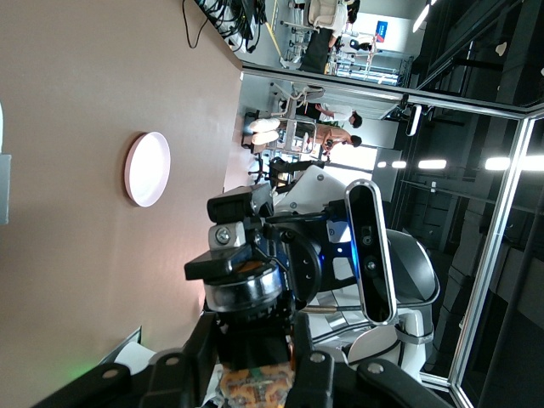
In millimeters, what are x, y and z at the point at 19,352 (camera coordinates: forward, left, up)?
(548, 427, -242)

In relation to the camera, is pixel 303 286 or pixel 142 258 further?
pixel 142 258

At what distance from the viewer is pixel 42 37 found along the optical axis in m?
0.470

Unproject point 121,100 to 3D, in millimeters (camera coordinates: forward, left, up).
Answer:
(670, 315, 219)

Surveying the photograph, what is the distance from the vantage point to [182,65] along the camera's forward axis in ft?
2.921

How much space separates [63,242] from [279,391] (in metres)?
0.581

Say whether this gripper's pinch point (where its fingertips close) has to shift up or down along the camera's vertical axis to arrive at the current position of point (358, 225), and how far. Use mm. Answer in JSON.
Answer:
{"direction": "up", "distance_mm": 48}

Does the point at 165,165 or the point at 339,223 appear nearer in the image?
the point at 339,223

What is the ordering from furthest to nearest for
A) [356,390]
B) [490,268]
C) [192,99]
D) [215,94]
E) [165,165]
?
[490,268] → [215,94] → [192,99] → [165,165] → [356,390]

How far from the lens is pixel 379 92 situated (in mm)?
1274

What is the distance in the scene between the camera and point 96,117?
2.003 ft

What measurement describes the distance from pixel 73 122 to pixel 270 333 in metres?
0.560

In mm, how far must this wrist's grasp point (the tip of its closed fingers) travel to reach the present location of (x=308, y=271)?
134

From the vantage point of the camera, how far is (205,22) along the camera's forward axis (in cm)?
97.9

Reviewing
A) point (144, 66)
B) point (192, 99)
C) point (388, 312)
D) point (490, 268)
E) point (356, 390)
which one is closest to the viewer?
point (356, 390)

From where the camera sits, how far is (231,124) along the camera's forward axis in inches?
56.74

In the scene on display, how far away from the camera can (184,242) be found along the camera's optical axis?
3.845 ft

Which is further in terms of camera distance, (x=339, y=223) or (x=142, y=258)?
(x=142, y=258)

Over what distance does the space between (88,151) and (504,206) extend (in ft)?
4.639

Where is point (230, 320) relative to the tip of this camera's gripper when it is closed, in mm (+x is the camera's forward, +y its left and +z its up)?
(1, 12, 5)

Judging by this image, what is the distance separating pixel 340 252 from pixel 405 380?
19.6 centimetres

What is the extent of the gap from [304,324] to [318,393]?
5.7cm

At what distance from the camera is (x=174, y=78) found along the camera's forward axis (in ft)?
2.849

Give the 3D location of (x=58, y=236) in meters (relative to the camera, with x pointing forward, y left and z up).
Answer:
(0.574, 0.381, -0.051)

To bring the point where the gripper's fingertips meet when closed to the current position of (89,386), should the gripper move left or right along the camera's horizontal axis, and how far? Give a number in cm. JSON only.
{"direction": "left", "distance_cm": 4.7}

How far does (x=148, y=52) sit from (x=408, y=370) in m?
0.787

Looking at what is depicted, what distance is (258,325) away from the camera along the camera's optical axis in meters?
0.167
